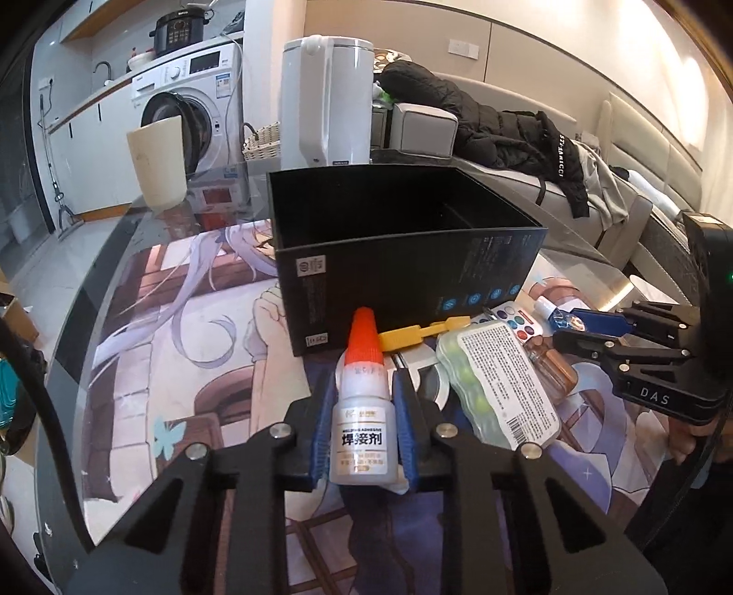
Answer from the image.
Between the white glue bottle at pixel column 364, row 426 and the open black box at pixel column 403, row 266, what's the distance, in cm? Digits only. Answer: 8
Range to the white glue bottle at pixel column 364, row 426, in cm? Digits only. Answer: 10
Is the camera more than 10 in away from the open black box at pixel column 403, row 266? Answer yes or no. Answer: No.
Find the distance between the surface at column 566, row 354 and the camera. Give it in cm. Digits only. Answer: 17
